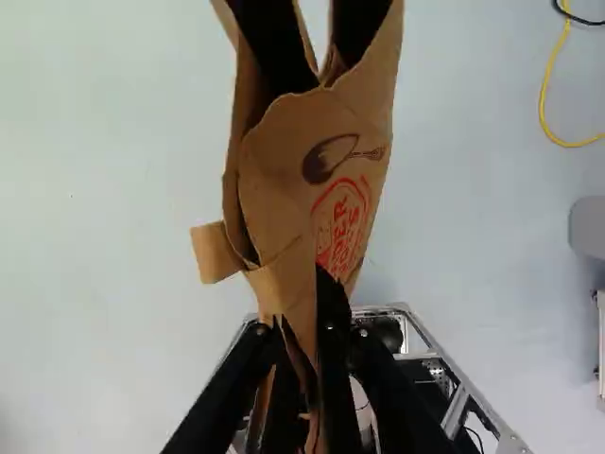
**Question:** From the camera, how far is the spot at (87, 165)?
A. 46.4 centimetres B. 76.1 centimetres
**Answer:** B.

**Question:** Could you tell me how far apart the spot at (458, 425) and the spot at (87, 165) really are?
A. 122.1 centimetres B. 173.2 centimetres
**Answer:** A.

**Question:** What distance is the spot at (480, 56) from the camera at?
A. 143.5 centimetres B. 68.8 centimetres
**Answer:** B.

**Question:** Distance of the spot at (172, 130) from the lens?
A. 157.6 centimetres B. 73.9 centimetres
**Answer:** B.

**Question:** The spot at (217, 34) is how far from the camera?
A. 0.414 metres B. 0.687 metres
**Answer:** B.

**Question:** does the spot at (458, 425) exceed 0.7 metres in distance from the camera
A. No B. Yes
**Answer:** A.

